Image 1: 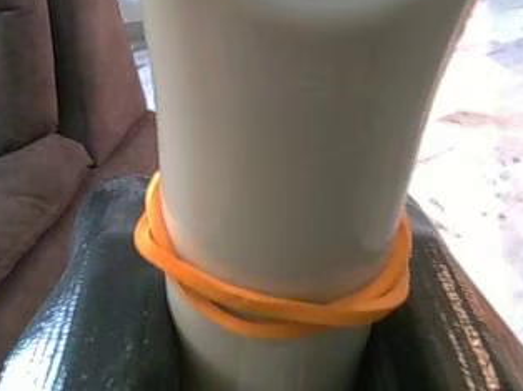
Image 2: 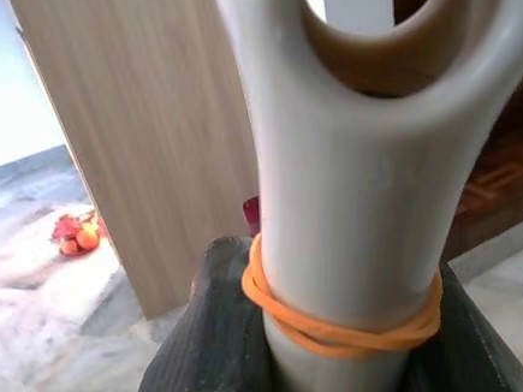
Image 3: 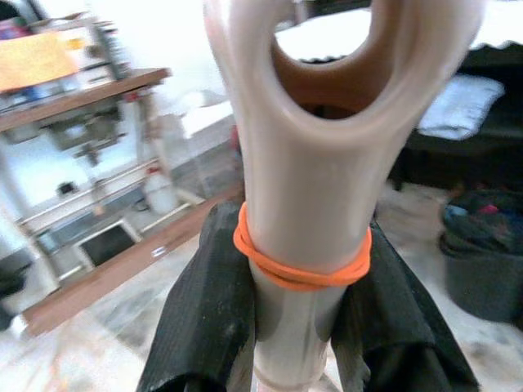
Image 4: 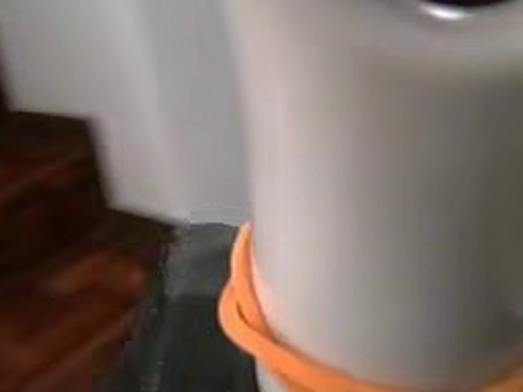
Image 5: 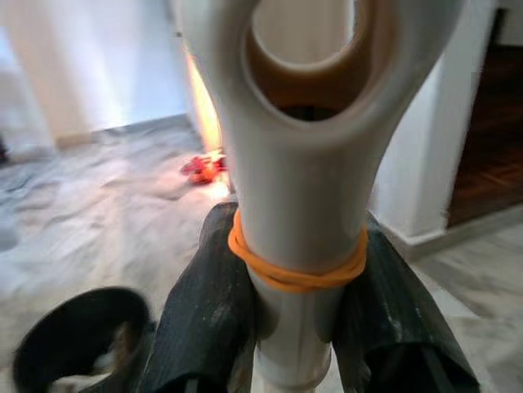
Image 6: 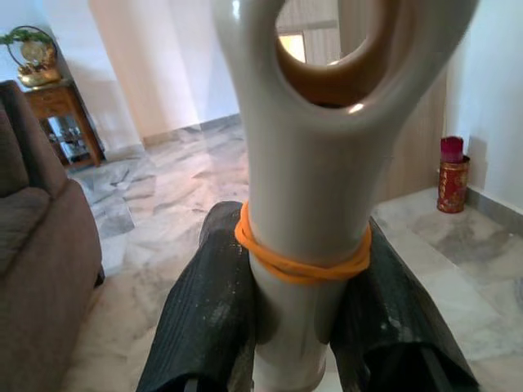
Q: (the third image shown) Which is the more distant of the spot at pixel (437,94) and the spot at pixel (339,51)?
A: the spot at pixel (339,51)
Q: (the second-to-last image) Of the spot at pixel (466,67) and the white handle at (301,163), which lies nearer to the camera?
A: the white handle at (301,163)
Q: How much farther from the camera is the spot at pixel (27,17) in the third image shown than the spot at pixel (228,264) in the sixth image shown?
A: 1043 mm
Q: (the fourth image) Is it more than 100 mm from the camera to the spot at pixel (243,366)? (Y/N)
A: N
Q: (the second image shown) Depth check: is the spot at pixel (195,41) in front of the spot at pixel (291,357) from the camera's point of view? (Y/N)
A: N
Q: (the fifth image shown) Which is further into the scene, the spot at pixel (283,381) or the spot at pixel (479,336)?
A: the spot at pixel (479,336)
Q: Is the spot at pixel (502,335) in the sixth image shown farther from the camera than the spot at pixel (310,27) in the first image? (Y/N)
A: Y
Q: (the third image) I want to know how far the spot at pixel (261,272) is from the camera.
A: 63 mm
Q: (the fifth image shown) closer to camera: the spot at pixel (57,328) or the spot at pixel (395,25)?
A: the spot at pixel (395,25)
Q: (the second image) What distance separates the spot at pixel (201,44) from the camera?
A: 1104 mm
